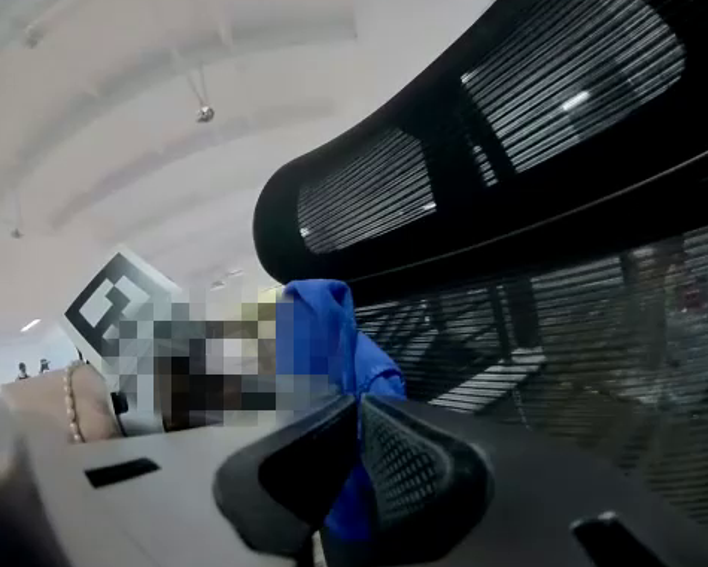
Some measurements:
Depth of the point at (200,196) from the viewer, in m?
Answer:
3.692
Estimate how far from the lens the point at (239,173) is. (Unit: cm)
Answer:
364.2
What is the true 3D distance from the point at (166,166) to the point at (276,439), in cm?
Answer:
436.6
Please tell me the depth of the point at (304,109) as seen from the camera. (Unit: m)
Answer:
2.839
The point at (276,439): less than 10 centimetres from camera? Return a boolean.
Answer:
true
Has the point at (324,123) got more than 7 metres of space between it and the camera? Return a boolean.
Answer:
false
